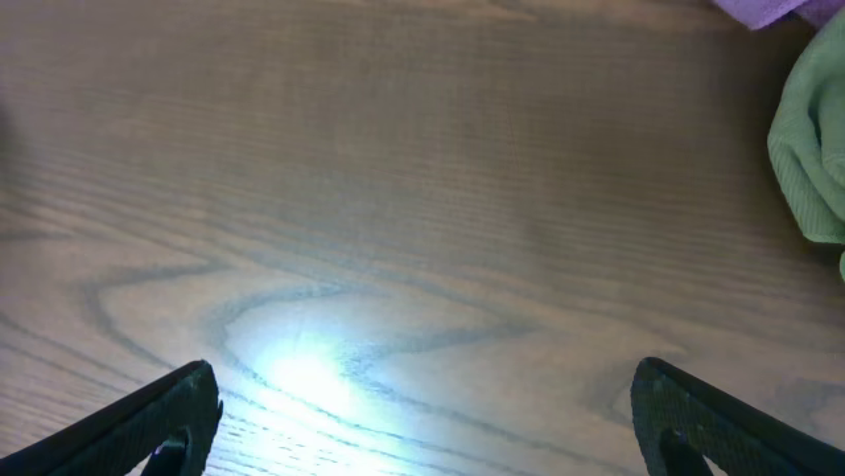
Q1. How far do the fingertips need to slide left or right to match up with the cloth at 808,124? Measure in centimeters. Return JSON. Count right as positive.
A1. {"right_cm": 19.3}

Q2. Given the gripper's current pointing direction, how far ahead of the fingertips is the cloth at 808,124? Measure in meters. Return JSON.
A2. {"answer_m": 0.145}

